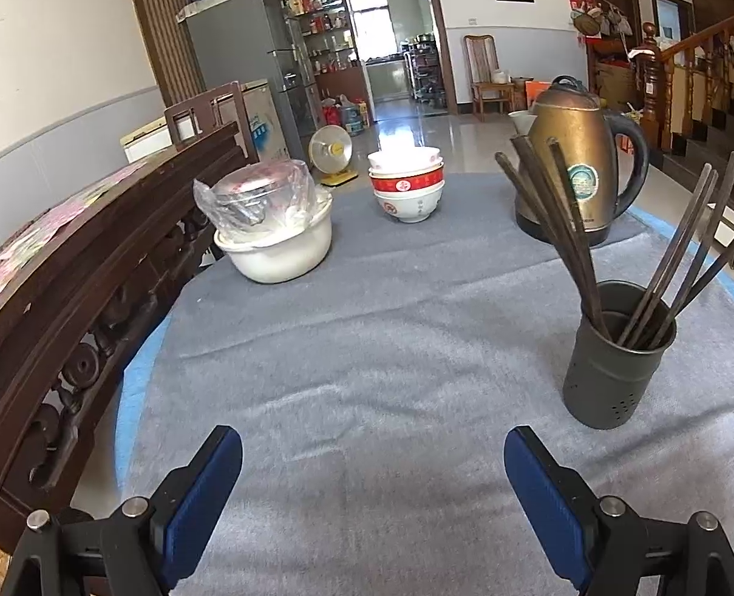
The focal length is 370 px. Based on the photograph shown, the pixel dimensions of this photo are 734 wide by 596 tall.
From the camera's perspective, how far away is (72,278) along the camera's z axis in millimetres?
377

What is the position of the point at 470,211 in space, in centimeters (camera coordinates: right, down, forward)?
(17.5, -14.9, 60.7)

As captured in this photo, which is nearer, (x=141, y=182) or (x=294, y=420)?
(x=294, y=420)

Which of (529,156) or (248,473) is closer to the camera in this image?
(529,156)

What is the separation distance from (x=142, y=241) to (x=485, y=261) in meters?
0.528

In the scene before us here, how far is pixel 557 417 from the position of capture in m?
0.282

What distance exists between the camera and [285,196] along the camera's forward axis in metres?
0.473

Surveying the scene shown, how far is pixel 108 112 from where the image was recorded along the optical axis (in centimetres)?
148.4

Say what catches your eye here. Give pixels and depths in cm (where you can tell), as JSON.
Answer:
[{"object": "kitchen window", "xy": [371, 14]}, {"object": "grey cloth", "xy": [371, 351], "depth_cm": 39.2}, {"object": "tiled floor", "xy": [408, 135], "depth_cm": 349.9}]

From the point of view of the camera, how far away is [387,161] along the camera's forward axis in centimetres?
55.6

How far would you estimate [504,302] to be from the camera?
0.413 m

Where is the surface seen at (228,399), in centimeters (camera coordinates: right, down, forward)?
(-15.1, 10.8, 37.5)

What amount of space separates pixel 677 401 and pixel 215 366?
509 mm

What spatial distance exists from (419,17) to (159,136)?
390.9 cm

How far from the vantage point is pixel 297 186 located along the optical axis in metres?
0.479

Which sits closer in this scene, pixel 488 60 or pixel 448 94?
pixel 488 60

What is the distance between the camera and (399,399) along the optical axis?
0.335m

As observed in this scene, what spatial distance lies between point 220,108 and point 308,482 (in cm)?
163.8
